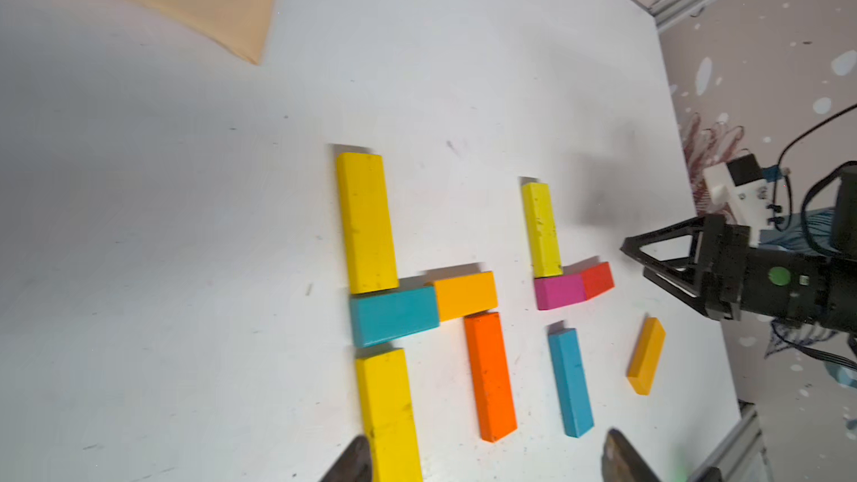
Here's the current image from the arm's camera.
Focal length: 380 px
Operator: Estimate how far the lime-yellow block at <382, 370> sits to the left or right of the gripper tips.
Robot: left 0.066 meters
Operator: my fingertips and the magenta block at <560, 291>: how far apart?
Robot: ~0.294 meters
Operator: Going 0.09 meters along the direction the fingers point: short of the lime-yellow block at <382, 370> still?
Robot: yes
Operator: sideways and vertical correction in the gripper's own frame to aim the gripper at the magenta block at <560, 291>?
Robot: right 0.076 meters, down 0.132 meters
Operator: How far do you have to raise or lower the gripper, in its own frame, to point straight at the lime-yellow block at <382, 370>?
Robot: down 0.098 meters
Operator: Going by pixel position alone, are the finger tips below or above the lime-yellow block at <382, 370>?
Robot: below
